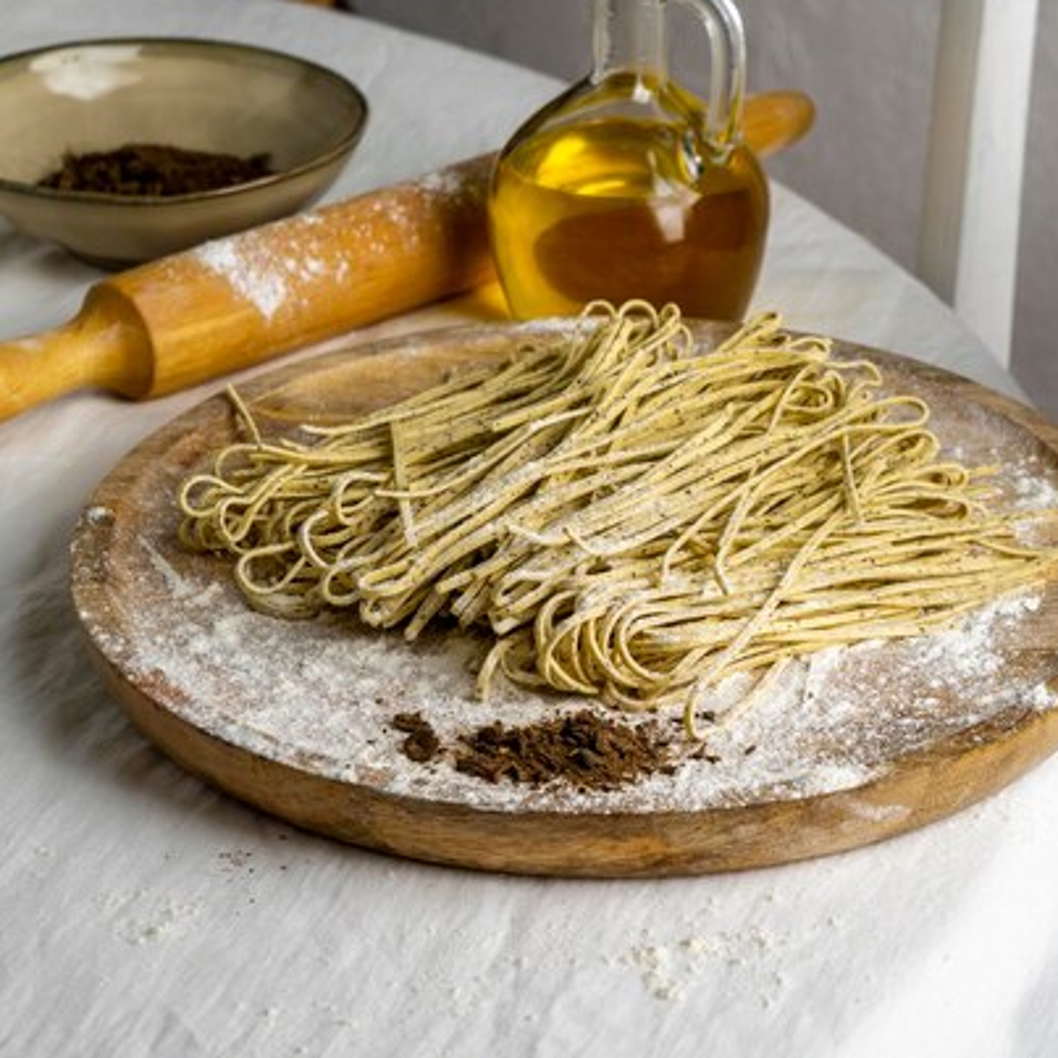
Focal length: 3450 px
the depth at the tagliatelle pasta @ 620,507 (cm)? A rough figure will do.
~110 centimetres
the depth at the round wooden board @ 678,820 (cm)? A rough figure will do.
~99 centimetres
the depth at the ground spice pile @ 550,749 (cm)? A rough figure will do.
~102 centimetres
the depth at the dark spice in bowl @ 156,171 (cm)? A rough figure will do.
~137 centimetres
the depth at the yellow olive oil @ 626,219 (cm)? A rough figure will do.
~126 centimetres
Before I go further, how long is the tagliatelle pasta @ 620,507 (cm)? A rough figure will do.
~28 centimetres
